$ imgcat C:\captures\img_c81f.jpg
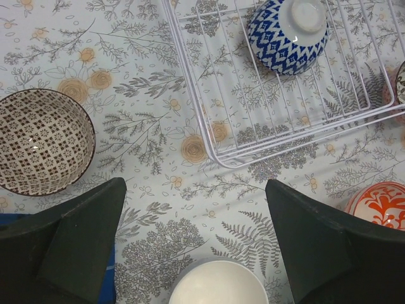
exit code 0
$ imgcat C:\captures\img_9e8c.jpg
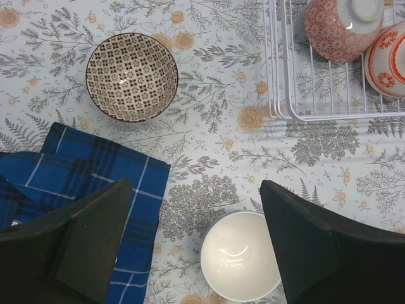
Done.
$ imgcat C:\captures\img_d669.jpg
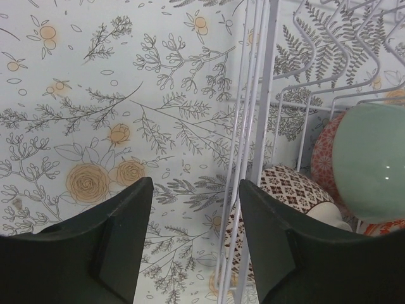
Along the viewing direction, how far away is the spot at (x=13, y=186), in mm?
The camera is 225 mm from the spot at (x=13, y=186).
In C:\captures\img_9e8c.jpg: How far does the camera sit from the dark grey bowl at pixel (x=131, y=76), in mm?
367 mm or so.
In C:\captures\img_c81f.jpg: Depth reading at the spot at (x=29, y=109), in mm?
It's 287 mm away.
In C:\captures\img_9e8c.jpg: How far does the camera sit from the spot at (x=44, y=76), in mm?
The spot at (x=44, y=76) sits about 365 mm away.
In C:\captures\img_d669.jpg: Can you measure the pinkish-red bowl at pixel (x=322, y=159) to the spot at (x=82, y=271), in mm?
Roughly 230 mm in a straight line.
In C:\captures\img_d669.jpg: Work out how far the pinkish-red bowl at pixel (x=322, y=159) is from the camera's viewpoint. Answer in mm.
The pinkish-red bowl at pixel (x=322, y=159) sits about 236 mm away.
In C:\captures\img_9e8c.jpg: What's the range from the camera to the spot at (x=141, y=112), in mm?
I'd say 356 mm.
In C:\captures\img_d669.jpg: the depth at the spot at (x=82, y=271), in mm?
About 62 mm.
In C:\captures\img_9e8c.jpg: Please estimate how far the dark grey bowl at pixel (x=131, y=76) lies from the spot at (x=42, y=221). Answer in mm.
Roughly 319 mm.
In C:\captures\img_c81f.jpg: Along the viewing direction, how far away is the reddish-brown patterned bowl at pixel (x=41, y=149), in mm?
309 mm, roughly.
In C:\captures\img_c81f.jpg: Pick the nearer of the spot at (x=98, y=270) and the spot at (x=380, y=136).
The spot at (x=98, y=270) is nearer.
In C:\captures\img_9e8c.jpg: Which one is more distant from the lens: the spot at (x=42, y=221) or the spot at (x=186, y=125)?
The spot at (x=186, y=125) is further.
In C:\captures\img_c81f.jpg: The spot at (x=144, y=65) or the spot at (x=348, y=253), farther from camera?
the spot at (x=144, y=65)
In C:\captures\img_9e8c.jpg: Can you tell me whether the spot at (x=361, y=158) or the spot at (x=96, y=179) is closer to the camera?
The spot at (x=96, y=179) is closest.
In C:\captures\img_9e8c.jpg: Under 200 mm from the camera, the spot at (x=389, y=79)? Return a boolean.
false
